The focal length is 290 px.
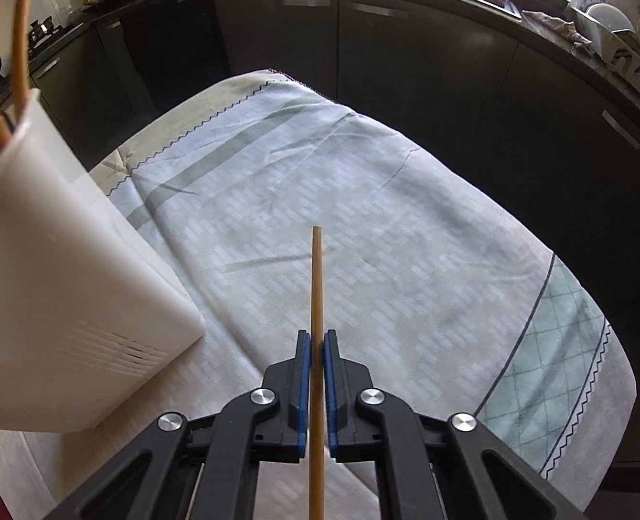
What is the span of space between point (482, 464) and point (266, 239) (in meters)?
0.182

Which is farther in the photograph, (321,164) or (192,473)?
(321,164)

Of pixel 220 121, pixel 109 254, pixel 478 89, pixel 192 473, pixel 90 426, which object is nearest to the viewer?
pixel 192 473

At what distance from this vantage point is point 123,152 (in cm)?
25.6

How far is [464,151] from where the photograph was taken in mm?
669

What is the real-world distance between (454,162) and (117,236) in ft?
2.659

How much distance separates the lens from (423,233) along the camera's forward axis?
0.203m

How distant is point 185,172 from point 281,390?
22.1 cm

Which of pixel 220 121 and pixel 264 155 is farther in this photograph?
pixel 220 121

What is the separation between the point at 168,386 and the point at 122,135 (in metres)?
1.775

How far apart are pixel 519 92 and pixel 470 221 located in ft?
1.702

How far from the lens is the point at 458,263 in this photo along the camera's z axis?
0.192 metres

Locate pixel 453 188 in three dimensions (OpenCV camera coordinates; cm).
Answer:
(11.0, -6.0, 22.2)

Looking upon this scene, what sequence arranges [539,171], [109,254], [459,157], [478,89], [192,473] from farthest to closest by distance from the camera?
[459,157] → [539,171] → [478,89] → [109,254] → [192,473]

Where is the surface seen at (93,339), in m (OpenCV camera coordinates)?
(-0.092, 0.032, 0.090)

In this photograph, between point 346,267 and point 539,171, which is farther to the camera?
point 539,171

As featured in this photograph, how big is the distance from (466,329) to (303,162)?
0.583 ft

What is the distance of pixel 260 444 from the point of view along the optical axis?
0.060 meters

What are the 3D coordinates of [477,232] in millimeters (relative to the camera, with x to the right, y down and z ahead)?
(122, -22, 203)

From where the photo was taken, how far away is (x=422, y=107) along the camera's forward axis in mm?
632

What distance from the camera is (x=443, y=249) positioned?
0.648ft

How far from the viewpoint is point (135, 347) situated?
0.391 ft

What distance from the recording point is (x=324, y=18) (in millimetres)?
532
